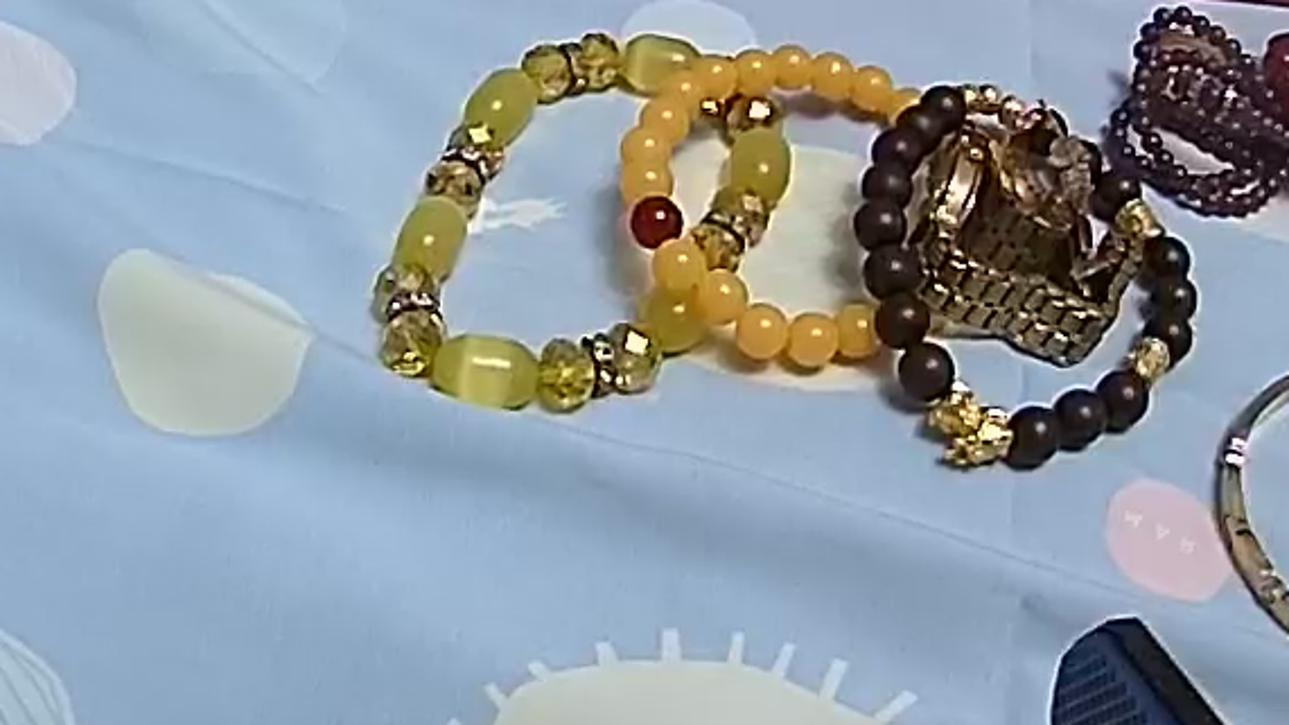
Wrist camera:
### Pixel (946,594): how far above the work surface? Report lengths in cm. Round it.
0

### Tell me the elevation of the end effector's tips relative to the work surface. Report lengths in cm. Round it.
4

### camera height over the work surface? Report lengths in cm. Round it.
15

